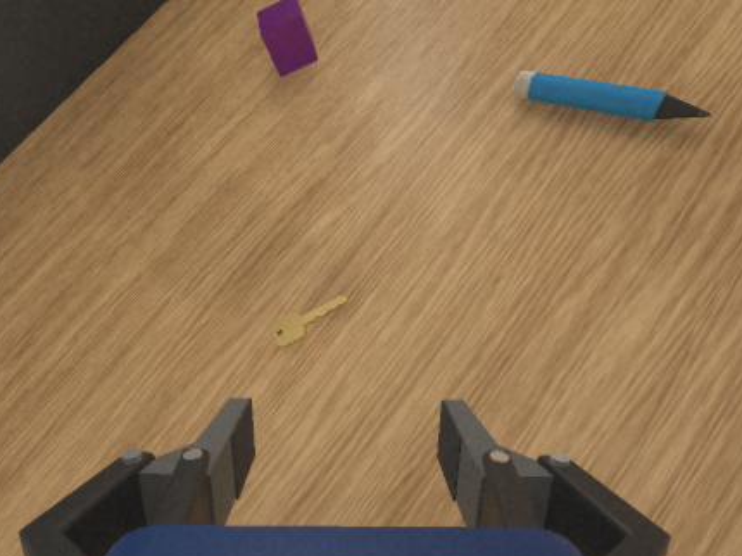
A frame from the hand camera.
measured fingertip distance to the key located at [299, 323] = 0.11 metres
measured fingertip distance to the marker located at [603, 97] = 0.24 metres
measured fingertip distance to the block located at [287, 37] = 0.34 metres
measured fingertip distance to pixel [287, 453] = 0.09 metres
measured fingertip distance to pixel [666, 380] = 0.14 metres
